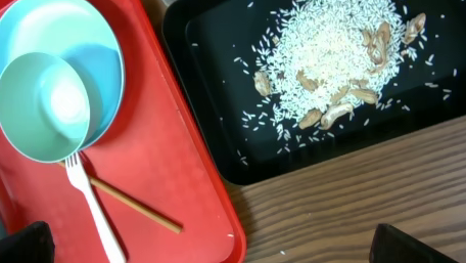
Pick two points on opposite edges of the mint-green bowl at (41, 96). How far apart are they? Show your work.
True span ≈ 12.1 cm
Opposite edges: (30, 53), (55, 162)
Apparent span = √((55 - 30)² + (162 - 53)²) = 112 px
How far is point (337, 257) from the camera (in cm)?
34.2
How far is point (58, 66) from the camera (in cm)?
38.4
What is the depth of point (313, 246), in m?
0.347
